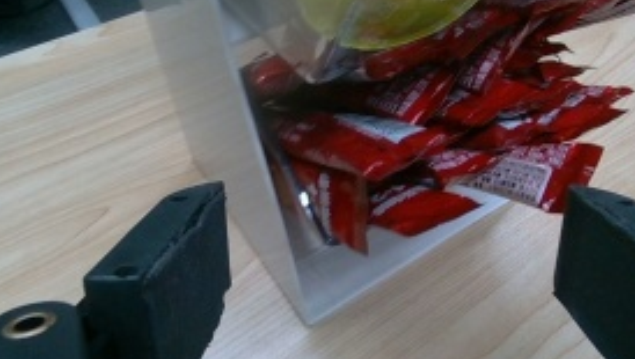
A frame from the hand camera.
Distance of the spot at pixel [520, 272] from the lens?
Approx. 237 millimeters.
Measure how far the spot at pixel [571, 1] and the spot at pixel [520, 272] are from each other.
Approx. 135 millimeters.
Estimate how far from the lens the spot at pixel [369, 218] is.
Approx. 150 millimeters.
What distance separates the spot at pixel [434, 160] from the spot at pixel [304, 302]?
Approx. 91 millimeters.
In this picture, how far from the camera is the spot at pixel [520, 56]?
Approx. 173 millimeters.
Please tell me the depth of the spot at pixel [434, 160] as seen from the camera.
Approx. 157 millimeters.
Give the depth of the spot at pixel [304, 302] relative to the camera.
Approx. 214 millimeters.
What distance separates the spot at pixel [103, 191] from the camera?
Approx. 279 millimeters.
